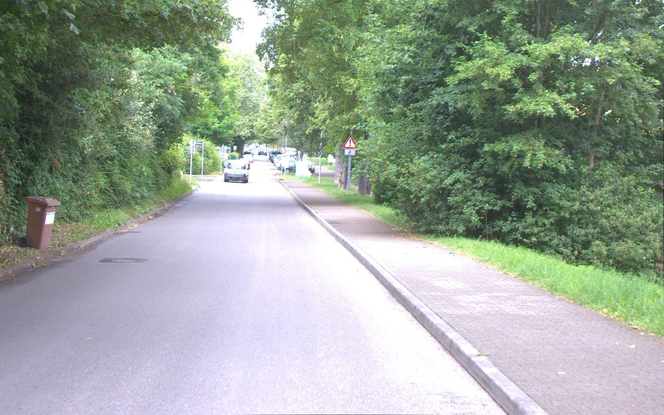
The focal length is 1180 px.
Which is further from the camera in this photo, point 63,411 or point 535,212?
point 535,212

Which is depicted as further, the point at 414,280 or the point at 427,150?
the point at 427,150

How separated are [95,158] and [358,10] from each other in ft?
68.5

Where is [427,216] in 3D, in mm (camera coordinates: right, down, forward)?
(2514, 331, 30572)

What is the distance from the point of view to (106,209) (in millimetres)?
31675

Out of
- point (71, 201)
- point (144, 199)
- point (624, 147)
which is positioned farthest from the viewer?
point (144, 199)

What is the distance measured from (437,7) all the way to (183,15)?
9935 millimetres

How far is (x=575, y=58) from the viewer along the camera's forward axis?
24.9 metres

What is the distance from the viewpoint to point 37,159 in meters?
21.8

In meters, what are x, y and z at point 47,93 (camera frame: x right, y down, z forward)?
(-4.54, -1.75, 19.03)

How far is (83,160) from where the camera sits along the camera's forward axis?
24.9 meters

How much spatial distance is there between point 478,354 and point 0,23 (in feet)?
28.4

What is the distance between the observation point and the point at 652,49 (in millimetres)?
25638

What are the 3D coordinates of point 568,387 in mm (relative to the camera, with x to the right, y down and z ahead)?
(1694, 1303, 8413)

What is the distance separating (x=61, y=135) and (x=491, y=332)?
12.9 meters

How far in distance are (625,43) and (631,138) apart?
3296mm

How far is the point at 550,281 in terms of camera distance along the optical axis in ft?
54.1

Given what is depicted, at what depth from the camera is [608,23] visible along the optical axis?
26.6 m

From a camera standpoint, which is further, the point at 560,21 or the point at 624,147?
the point at 624,147

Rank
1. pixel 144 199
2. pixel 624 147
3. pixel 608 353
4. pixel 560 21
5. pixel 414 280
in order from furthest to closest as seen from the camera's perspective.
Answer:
pixel 144 199, pixel 624 147, pixel 560 21, pixel 414 280, pixel 608 353

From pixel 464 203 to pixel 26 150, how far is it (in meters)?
11.4

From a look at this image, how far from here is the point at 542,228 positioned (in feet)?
88.9

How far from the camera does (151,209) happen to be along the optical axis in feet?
124
